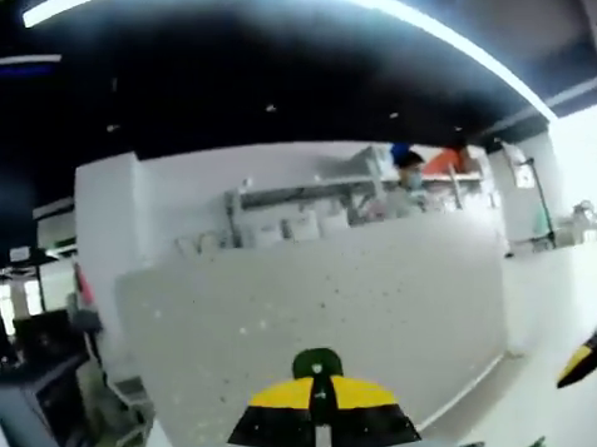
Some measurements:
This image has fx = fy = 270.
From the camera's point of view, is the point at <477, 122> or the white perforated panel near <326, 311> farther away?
the point at <477, 122>
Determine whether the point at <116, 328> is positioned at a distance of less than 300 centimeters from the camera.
yes
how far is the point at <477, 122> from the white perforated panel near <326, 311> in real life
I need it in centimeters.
about 480 centimeters
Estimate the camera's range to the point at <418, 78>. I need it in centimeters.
about 255 centimeters
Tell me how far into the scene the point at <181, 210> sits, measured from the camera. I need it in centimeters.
about 258 centimeters
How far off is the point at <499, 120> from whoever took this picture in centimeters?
about 357 centimeters
